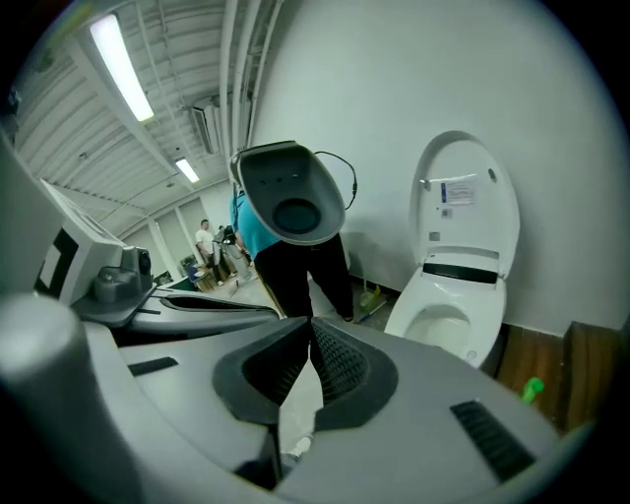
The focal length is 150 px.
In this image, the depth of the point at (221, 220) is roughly 4.238 meters.
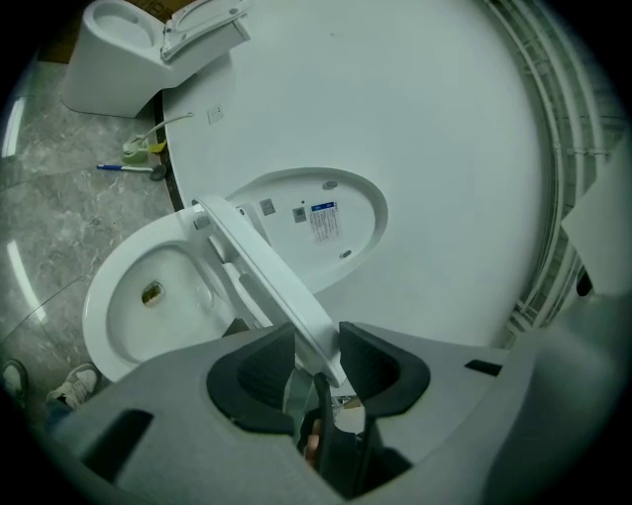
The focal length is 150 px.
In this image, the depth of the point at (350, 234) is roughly 0.560 meters.
